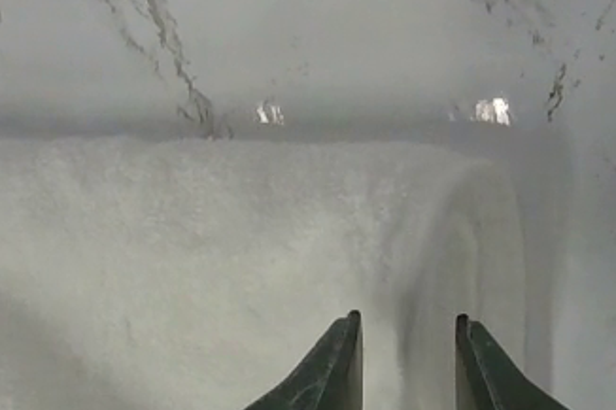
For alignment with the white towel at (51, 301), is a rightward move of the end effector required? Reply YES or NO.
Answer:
NO
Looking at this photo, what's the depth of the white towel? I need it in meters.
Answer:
0.251 m
